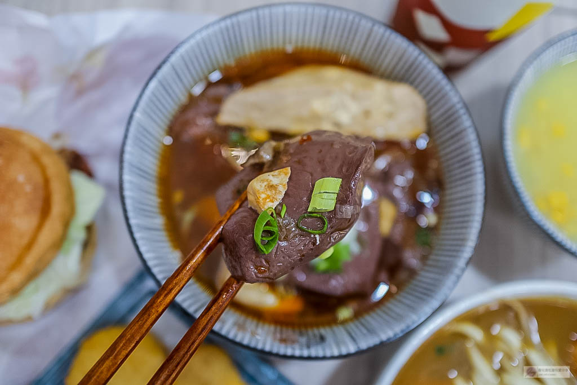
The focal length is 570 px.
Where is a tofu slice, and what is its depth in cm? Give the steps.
Location: (329, 104)
Edges: (225, 101), (426, 107)
Size in pixels = sqrt((426 - 225)^2 + (107 - 101)^2) = 201 px
Physical size: about 9.3 cm
Depth = focal length * physical size / size in pixels = 570 * 9.3 / 201 = 26.4 cm
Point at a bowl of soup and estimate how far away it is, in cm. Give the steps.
Location: (291, 102)
Edges: (158, 67), (458, 278)
Size in pixels = sqrt((458 - 158)^2 + (278 - 67)^2) = 367 px
Physical size: about 16.3 cm
Depth = focal length * physical size / size in pixels = 570 * 16.3 / 367 = 25.3 cm
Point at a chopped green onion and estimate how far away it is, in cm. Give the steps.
Location: (267, 226)
Edges: (265, 253), (267, 208)
Size in pixels = sqrt((267 - 265)^2 + (253 - 208)^2) = 45 px
Physical size: about 1.4 cm
Depth = focal length * physical size / size in pixels = 570 * 1.4 / 45 = 17.7 cm
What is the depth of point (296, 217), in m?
0.177
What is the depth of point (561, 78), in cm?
27.4
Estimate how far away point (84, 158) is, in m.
0.267
